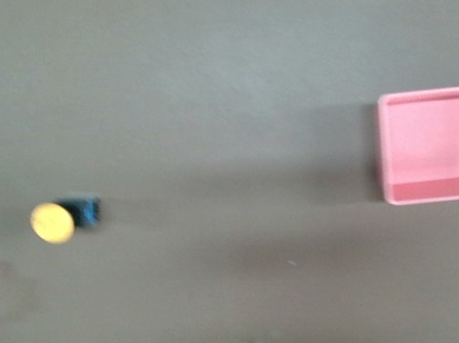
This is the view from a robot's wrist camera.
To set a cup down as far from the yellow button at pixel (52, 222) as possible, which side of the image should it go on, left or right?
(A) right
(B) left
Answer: A
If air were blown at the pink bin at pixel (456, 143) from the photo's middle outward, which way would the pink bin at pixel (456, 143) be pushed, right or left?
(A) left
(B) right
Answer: B
